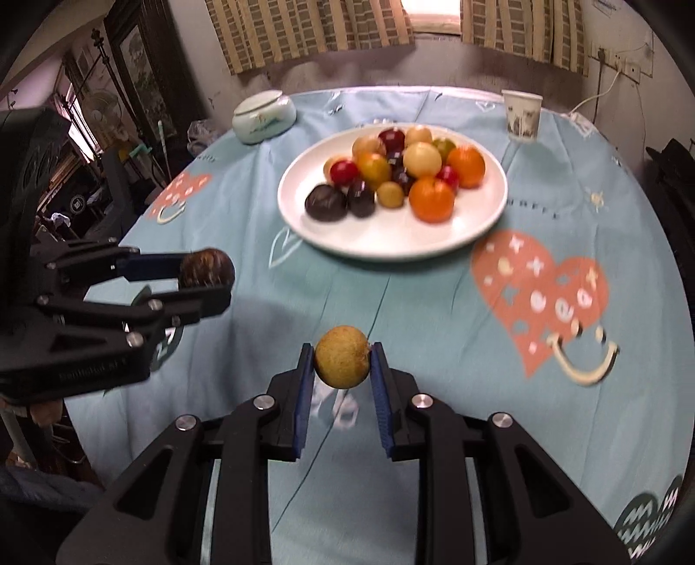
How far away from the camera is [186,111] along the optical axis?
1.126 metres

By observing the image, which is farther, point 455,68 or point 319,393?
point 455,68

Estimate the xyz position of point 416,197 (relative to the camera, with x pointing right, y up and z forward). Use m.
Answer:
(0.068, 0.080, 0.235)

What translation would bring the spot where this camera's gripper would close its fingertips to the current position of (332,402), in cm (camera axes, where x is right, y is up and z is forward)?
(-0.9, -4.9, 5.1)

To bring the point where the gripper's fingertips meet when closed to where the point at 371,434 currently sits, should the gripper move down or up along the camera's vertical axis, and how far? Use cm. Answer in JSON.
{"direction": "down", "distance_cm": 6.7}

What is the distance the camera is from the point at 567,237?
0.203m

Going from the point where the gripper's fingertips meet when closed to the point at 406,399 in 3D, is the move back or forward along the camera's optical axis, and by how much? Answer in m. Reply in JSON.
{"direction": "back", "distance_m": 0.046}

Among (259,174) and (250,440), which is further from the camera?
(259,174)

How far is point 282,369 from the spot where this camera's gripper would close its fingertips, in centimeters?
9.3

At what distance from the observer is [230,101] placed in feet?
3.848

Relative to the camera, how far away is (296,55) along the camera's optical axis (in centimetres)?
83.5

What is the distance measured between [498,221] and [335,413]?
0.778ft

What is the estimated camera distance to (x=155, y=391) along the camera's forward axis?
20.3cm

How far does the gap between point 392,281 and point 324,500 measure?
0.180 m

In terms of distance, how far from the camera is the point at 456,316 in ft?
0.639

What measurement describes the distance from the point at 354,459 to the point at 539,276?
0.701 feet

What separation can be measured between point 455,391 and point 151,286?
364 mm

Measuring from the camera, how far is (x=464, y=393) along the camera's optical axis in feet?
0.534

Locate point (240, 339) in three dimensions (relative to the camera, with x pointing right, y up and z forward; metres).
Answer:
(-0.092, -0.050, 0.223)

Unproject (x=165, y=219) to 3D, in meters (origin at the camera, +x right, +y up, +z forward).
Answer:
(-0.307, 0.111, 0.377)

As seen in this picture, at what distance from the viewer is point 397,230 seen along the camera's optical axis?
0.821 feet

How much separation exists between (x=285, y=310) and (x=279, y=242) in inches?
3.31

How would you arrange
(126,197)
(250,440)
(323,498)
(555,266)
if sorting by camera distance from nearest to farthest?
(250,440) < (323,498) < (555,266) < (126,197)

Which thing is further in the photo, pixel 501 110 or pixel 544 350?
pixel 501 110

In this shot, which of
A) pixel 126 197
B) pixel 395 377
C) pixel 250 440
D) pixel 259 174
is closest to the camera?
pixel 250 440

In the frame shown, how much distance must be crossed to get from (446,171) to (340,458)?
0.275 meters

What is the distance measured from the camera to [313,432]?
169 mm
